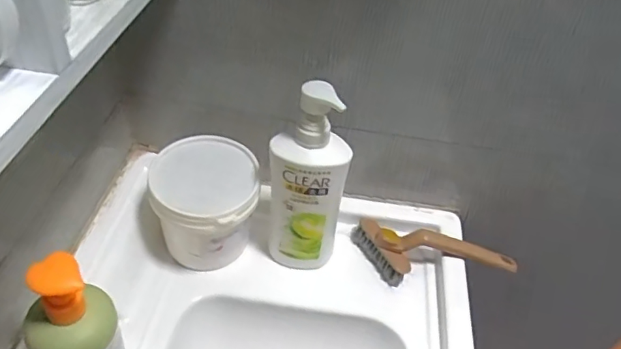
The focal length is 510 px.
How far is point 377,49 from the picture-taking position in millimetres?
588

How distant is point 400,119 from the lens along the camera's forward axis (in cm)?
62.6

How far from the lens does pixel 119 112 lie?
2.210ft

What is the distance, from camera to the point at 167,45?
59.1 cm

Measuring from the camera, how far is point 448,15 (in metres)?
0.547

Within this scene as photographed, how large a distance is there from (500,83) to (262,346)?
1.389 ft

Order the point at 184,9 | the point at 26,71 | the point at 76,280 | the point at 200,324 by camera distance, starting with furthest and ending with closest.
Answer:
the point at 200,324 → the point at 184,9 → the point at 76,280 → the point at 26,71

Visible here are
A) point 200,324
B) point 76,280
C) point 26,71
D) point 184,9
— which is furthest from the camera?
point 200,324

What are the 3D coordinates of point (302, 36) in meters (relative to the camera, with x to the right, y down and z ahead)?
(-0.009, -0.154, 0.568)

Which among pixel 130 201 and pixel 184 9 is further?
pixel 130 201

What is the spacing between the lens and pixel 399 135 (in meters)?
0.634

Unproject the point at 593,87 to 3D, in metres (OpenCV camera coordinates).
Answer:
(0.315, -0.097, 0.568)

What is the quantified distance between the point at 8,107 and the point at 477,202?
57.5cm

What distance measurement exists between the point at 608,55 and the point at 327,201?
1.102 ft

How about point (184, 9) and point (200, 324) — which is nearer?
point (184, 9)

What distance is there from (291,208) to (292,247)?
2.84 inches

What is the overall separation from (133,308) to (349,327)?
0.254 meters

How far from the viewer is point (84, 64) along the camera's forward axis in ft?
1.081

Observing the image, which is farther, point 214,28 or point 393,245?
point 393,245

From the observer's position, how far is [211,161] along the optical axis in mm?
640

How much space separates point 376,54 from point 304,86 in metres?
0.136

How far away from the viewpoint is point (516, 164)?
2.125 ft

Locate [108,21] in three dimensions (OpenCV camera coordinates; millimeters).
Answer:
(-143, -108, 361)
